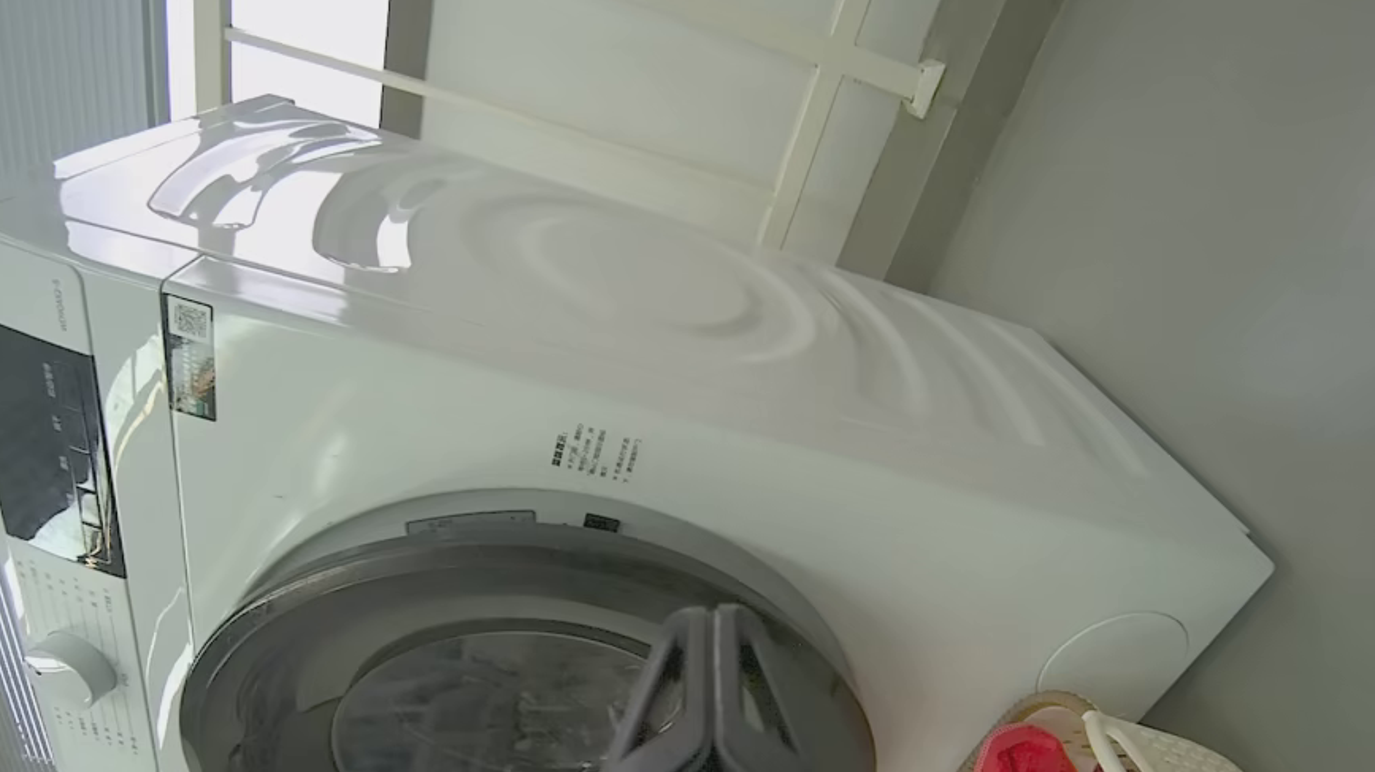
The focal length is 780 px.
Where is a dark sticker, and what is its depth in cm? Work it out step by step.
Location: (191, 317)
Edges: (187, 299), (191, 413)
Span in the image = sqrt((191 - 187)^2 + (413 - 299)^2) = 114 px
Actual span: about 6.1 cm
Depth = focal length * actual span / span in the image = 780 * 6.1 / 114 = 41.7 cm
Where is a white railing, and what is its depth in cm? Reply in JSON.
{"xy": [825, 48], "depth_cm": 104.7}
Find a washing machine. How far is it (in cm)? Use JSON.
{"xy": [416, 420], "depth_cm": 41.8}
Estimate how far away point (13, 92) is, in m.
1.199
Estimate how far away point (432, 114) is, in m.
1.135
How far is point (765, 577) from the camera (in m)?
0.451
